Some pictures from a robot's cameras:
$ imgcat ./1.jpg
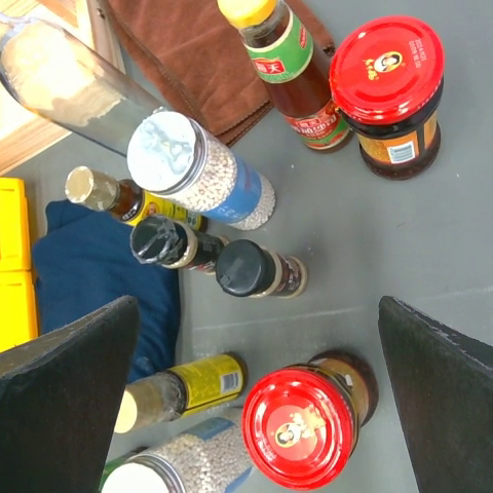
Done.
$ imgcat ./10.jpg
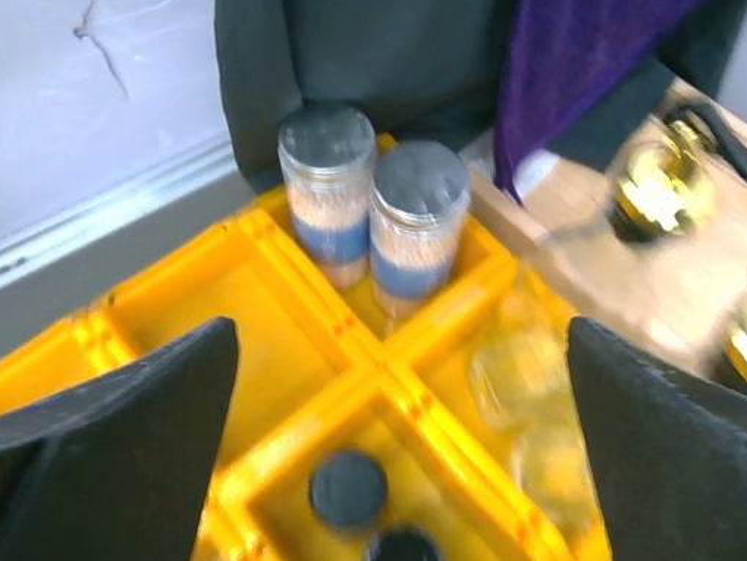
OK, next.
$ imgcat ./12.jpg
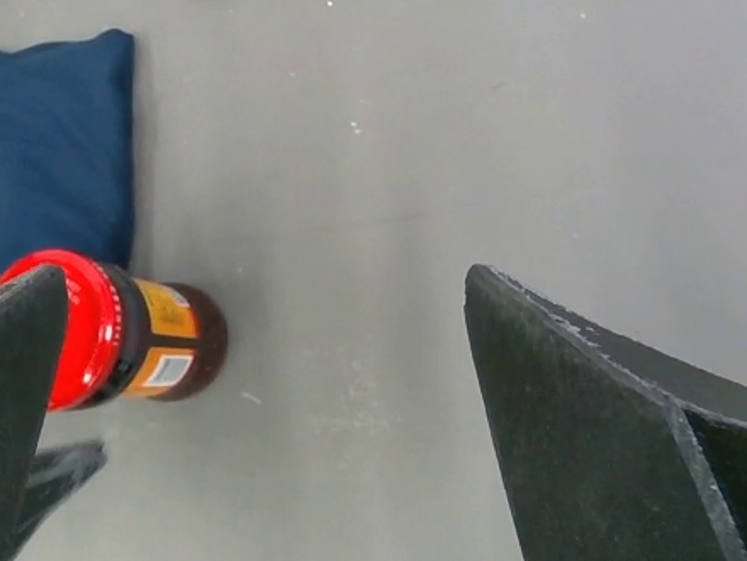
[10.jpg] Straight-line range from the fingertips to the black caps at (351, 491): 17.5 cm.
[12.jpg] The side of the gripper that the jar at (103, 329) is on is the left.
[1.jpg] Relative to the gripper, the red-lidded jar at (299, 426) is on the right.
